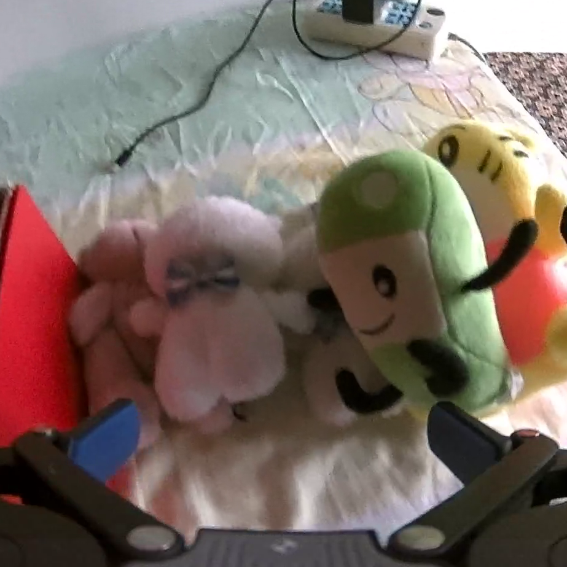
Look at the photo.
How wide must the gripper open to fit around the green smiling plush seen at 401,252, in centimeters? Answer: about 6.7 centimeters
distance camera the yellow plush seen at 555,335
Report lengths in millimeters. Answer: about 186 millimeters
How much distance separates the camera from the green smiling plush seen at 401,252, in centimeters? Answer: about 17.4 centimeters
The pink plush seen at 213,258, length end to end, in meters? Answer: about 0.130 meters
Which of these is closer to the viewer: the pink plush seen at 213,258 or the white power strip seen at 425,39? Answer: the pink plush
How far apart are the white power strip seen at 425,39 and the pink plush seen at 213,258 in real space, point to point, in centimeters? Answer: about 37.7 centimeters
